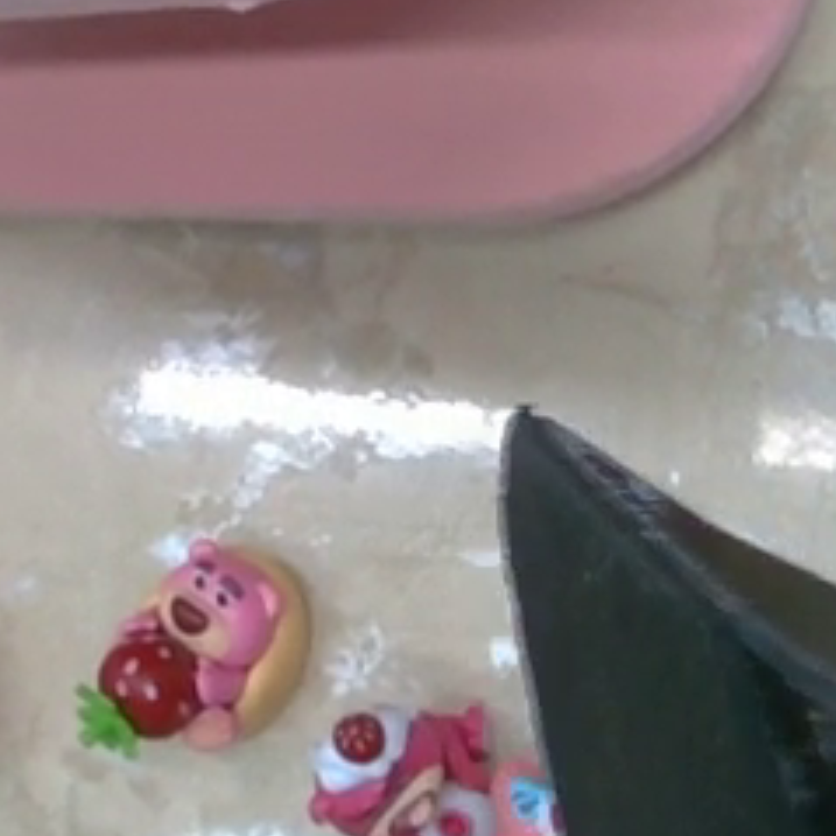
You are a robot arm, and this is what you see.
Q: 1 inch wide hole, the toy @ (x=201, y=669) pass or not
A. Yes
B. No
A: B
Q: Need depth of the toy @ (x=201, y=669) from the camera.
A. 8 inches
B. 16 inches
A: B
